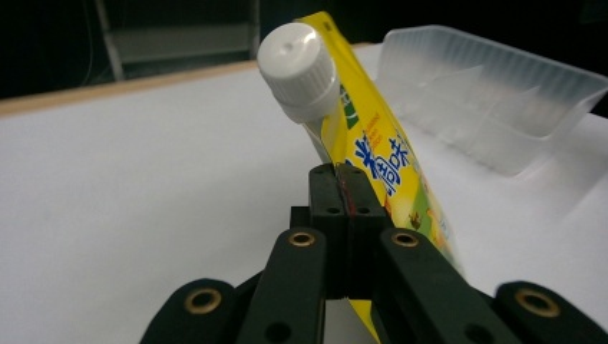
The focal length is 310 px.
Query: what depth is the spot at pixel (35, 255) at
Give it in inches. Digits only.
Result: 8.1
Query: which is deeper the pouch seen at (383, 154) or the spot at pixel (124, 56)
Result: spot at pixel (124, 56)
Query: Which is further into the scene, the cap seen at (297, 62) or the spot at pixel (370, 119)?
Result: spot at pixel (370, 119)
